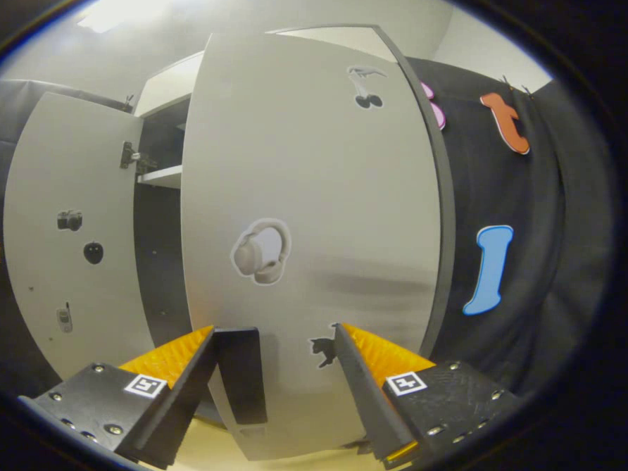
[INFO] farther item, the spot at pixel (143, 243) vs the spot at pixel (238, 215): The spot at pixel (143, 243)
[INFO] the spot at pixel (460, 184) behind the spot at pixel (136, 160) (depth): 22 centimetres
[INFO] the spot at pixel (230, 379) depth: 13 centimetres
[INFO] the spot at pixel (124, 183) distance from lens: 29 centimetres
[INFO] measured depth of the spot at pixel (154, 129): 34 centimetres
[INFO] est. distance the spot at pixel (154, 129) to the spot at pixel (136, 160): 10 centimetres
